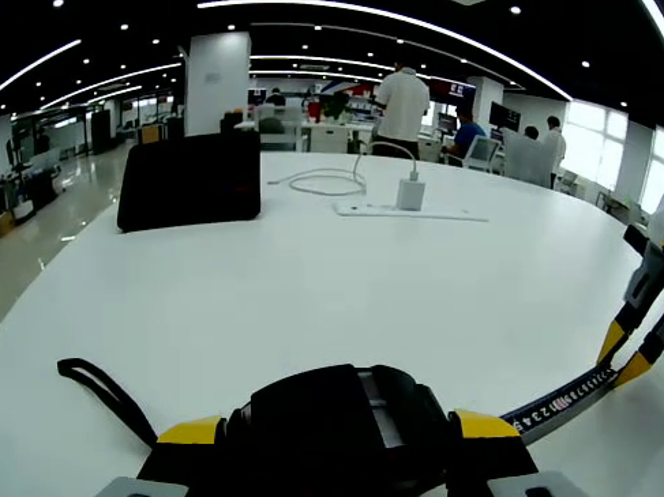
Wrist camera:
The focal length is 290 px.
Q: Roughly how far is pixel <109, 223> from pixel <427, 154> in the actual scene?
[A] 2.07m
[B] 1.18m
[C] 3.62m
[D] 0.67m
A: C
Q: Tell me the distance from the viewpoint to pixel <427, 154>.
[A] 12.88m
[B] 6.65m
[C] 24.96m
[D] 3.43m
A: D
Q: How far off is pixel <109, 223> from whoever took this picture?
[A] 0.38m
[B] 0.20m
[C] 0.10m
A: A
Q: Depth of pixel <143, 86> from the viewer?
[A] 4.31m
[B] 6.17m
A: A
